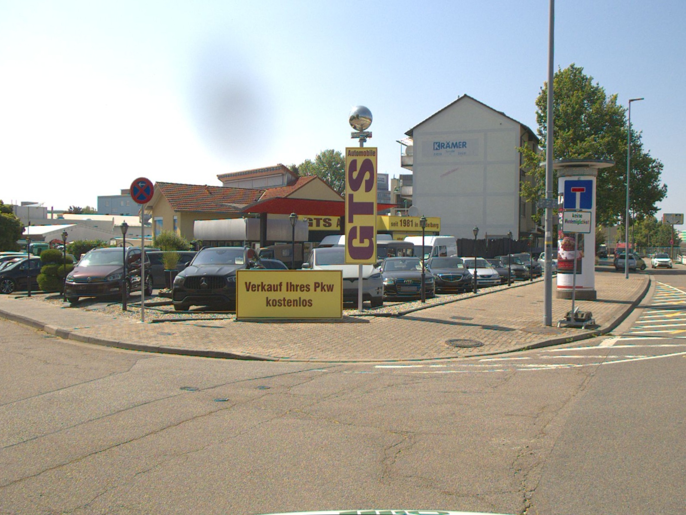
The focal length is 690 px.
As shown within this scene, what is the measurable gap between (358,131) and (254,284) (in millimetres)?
4152

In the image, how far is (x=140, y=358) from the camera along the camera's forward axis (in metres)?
11.2

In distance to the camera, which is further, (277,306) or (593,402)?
(277,306)

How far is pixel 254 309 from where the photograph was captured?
15564mm

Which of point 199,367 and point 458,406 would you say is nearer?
point 458,406

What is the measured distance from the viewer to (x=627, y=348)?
11.7m

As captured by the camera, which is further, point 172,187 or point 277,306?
point 172,187

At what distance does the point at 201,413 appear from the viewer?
22.6 feet

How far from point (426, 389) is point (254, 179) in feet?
185

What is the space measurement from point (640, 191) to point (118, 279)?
47.4 m

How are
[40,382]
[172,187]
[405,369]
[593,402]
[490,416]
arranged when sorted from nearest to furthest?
[490,416] < [593,402] < [40,382] < [405,369] < [172,187]

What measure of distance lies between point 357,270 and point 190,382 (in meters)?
9.94

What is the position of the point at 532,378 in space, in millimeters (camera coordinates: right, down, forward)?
(2523, 1537, 9163)

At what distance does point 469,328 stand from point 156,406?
8138mm

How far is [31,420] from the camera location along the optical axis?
669cm

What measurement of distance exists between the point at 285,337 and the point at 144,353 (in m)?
2.65

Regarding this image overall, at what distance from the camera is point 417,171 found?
6584 cm

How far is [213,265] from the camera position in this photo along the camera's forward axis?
18768mm

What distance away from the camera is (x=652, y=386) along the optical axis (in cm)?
829

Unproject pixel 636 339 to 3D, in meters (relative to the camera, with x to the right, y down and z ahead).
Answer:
(5.58, 1.48, 13.04)

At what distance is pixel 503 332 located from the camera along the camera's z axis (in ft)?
44.4

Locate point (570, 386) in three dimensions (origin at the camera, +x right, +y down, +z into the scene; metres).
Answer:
(2.82, 1.52, 8.55)

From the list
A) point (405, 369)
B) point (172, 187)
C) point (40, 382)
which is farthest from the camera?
point (172, 187)
